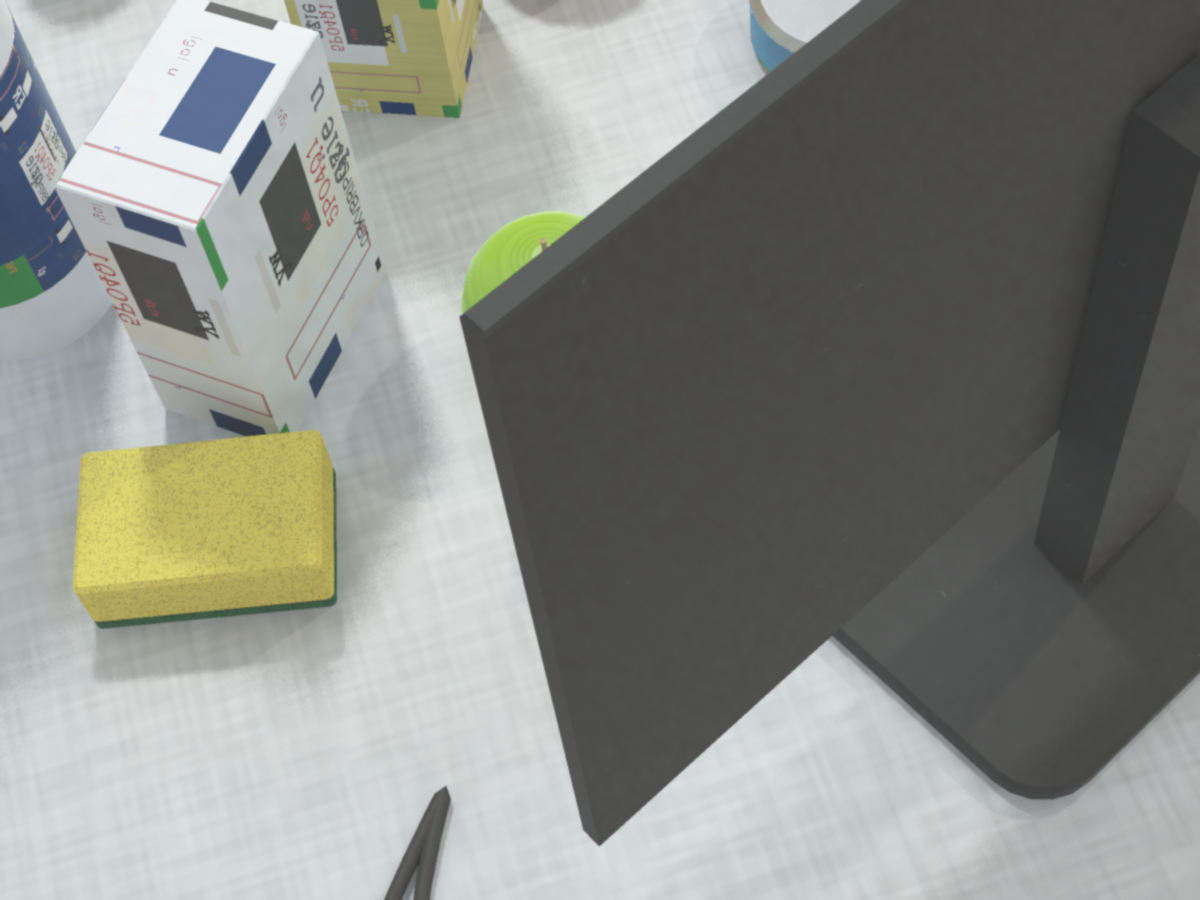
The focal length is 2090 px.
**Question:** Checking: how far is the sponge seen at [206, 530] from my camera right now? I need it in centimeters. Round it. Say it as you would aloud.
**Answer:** Eighty-three centimetres.

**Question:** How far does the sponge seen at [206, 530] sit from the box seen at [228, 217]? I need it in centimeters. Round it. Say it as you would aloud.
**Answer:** Thirteen centimetres.

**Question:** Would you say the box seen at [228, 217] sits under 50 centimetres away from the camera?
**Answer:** No.

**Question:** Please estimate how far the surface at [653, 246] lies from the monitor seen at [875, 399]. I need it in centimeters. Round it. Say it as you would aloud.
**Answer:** Seventeen centimetres.

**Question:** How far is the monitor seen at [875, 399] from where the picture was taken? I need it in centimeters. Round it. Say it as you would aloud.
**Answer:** Sixty centimetres.

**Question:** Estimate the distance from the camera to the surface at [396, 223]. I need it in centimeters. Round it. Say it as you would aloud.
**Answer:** Ninety-four centimetres.

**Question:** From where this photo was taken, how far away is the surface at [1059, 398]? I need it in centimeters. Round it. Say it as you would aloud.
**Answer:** Seventy-three centimetres.

